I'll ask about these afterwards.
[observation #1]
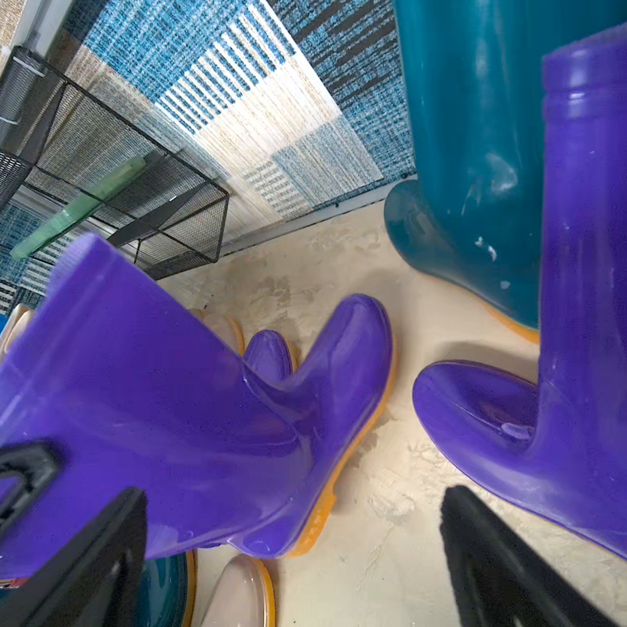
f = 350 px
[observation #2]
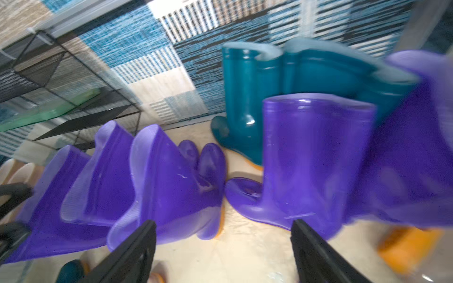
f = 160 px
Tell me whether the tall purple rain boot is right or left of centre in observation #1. left
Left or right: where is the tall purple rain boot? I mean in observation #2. right
